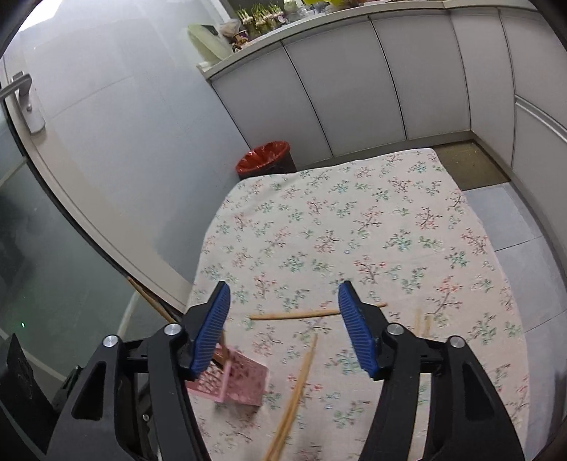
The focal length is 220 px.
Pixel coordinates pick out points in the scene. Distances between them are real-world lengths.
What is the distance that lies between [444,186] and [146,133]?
0.808 metres

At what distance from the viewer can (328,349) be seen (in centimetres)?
28.1

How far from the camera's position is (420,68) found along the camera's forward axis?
2.097ft

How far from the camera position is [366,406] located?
0.199 meters

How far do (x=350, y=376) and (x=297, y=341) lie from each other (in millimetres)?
101

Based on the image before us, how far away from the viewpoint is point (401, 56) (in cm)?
62.5

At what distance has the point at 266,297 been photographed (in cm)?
39.4

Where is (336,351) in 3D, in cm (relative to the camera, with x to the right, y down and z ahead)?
(7.3, 16.9, 27.5)

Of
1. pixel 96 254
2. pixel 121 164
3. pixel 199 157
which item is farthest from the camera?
pixel 199 157

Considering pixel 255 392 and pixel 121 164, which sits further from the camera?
pixel 121 164

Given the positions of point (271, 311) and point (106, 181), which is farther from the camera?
point (106, 181)

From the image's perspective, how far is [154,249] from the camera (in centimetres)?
55.1

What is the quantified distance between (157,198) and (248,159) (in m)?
0.536

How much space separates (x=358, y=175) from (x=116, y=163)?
0.633 metres

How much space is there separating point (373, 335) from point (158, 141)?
2.491 ft

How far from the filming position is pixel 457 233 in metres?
0.295

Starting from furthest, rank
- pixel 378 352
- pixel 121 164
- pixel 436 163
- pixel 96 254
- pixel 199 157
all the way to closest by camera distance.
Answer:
pixel 199 157
pixel 121 164
pixel 436 163
pixel 96 254
pixel 378 352

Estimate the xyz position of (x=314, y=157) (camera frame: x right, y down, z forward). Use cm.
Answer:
(15.7, -37.4, 109.6)

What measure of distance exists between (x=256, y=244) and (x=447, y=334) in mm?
416

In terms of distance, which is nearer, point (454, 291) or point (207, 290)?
point (454, 291)

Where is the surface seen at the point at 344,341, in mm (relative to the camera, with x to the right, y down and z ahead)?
(86, 157, 280)

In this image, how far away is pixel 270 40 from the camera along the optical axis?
2.237 feet

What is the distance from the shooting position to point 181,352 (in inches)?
2.57
